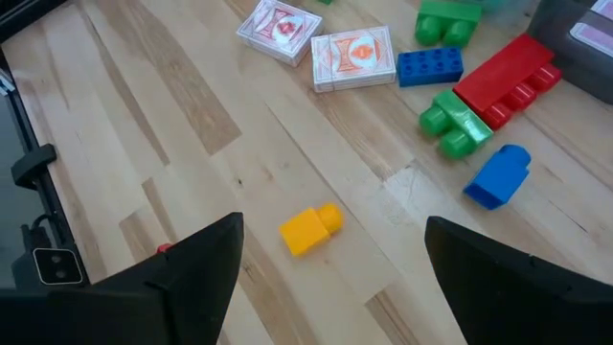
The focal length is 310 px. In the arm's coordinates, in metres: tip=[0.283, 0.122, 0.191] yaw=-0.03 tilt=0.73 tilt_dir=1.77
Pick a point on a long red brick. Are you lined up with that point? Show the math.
Long red brick: at (506, 71)
Spot straight below the gripper: (360, 265)
Gap right in the picture ≈ 0.153 m
Gap up in the picture ≈ 0.179 m
Picture right, in the arm's axes = (cos(yaw), sin(yaw)) = (cos(-0.03), sin(-0.03)) = (1.000, -0.030)
Picture up, in the arm's axes = (-sin(yaw), cos(yaw)) = (0.030, 1.000)
Move = gap right × picture right + gap up × picture up = 0.153 × (1.000, -0.030) + 0.179 × (0.030, 1.000) = (0.158, 0.174) m
New position = tip + move = (0.283, 0.122) + (0.158, 0.174) = (0.441, 0.296) m
Distance to move = √(0.158² + 0.174²) = 0.235 m
Lined up (within 0.02 m)? 0.235 ≥ 0.02, so no
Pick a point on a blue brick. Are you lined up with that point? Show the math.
Blue brick: at (430, 66)
Spot straight below the gripper: (360, 265)
Gap right in the picture ≈ 0.086 m
Gap up in the picture ≈ 0.202 m
Picture right, in the arm's axes = (cos(yaw), sin(yaw)) = (cos(-0.03), sin(-0.03)) = (1.000, -0.030)
Picture up, in the arm's axes = (-sin(yaw), cos(yaw)) = (0.030, 1.000)
Move = gap right × picture right + gap up × picture up = 0.086 × (1.000, -0.030) + 0.202 × (0.030, 1.000) = (0.092, 0.199) m
New position = tip + move = (0.283, 0.122) + (0.092, 0.199) = (0.375, 0.321) m
Distance to move = √(0.092² + 0.199²) = 0.219 m
Lined up (within 0.02 m)? 0.219 ≥ 0.02, so no
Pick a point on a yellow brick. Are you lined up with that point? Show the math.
Yellow brick: at (310, 230)
Spot straight below the gripper: (360, 265)
Gap right in the picture ≈ -0.043 m
Gap up in the picture ≈ 0.029 m
Picture right, in the arm's axes = (cos(yaw), sin(yaw)) = (cos(-0.03), sin(-0.03)) = (1.000, -0.030)
Picture up, in the arm's axes = (-sin(yaw), cos(yaw)) = (0.030, 1.000)
Move = gap right × picture right + gap up × picture up = -0.043 × (1.000, -0.030) + 0.029 × (0.030, 1.000) = (-0.042, 0.030) m
New position = tip + move = (0.283, 0.122) + (-0.042, 0.030) = (0.241, 0.152) m
Distance to move = √((-0.042)² + 0.030²) = 0.052 m
Lined up (within 0.02 m)? 0.052 ≥ 0.02, so no
